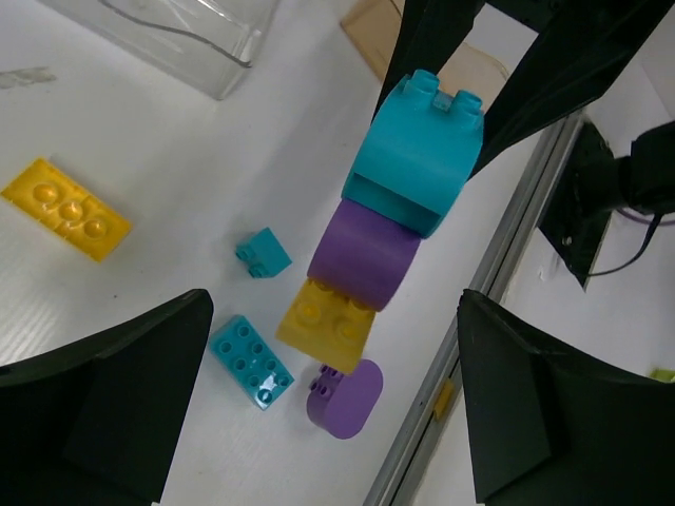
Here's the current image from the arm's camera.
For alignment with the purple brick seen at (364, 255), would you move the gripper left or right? Relative to the end effector, the purple brick seen at (364, 255) falls on the right.
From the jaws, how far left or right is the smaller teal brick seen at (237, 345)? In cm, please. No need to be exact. To line the gripper up with the smaller teal brick seen at (237, 345), it needs to move 6 centimeters to the left.
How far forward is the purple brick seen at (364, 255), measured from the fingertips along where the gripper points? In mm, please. For the fingertips to be even with the purple brick seen at (364, 255), the arm must advance 7 millimeters.
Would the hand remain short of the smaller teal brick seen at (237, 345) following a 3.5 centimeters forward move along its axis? yes
